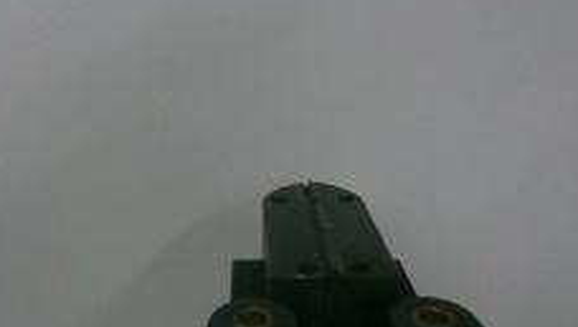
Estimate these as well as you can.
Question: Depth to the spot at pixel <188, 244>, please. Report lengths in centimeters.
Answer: The depth is 11.5 cm.

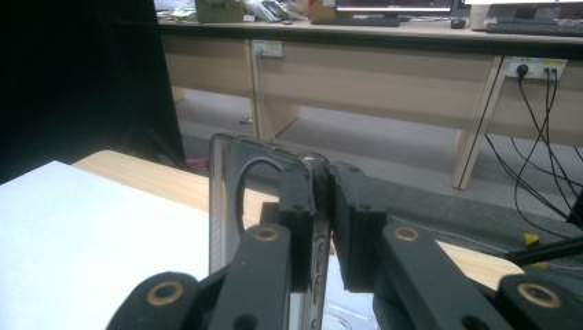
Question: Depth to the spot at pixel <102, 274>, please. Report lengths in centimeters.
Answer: The depth is 35.5 cm.

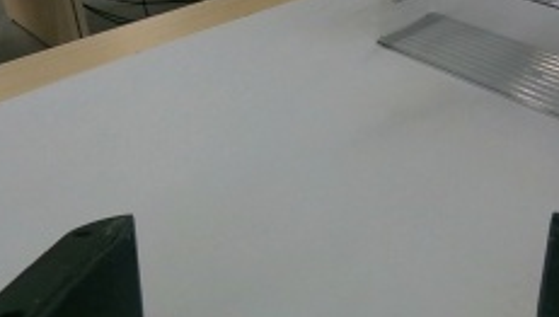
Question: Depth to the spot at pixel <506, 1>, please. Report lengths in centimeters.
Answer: The depth is 38.6 cm.

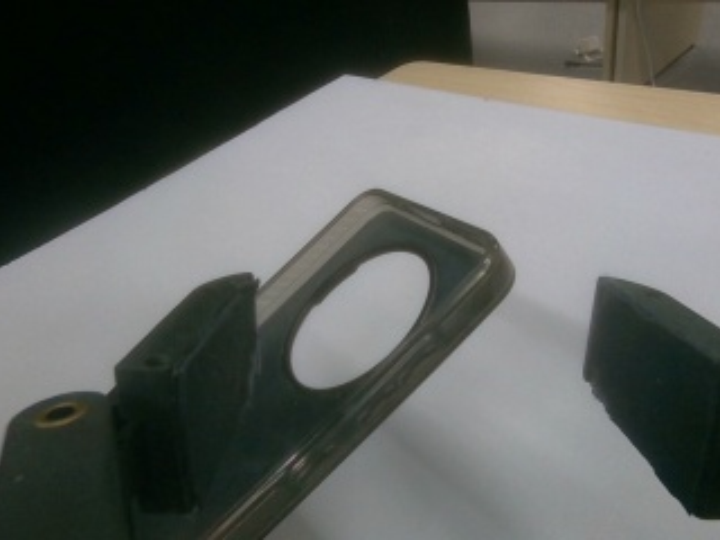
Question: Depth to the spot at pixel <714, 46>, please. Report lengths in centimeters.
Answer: The depth is 174.2 cm.

